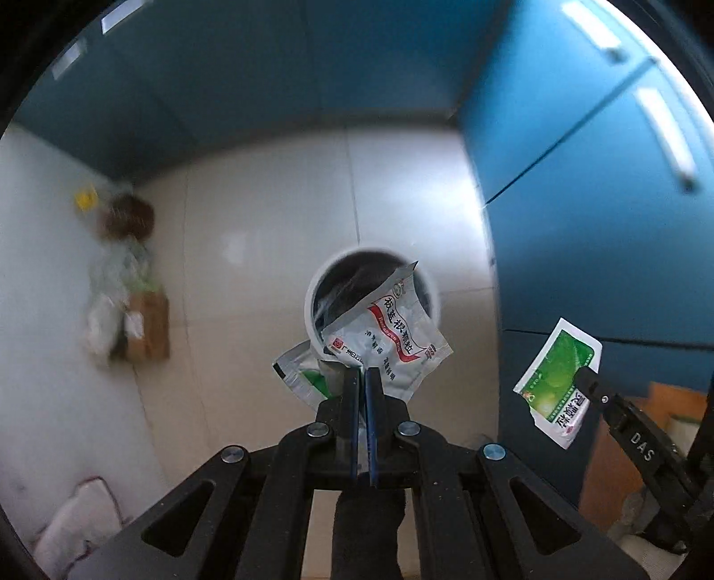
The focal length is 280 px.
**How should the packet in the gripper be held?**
Gently, without tearing it

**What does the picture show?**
A black gripper holds packets above a round white bin on a tiled floor, with blue cabinets around it.

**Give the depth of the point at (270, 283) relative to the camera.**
0.761 m.

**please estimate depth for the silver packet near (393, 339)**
0.167 m.

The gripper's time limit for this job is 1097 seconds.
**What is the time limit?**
The time limit is 1097 seconds.

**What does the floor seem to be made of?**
Glossy tiles

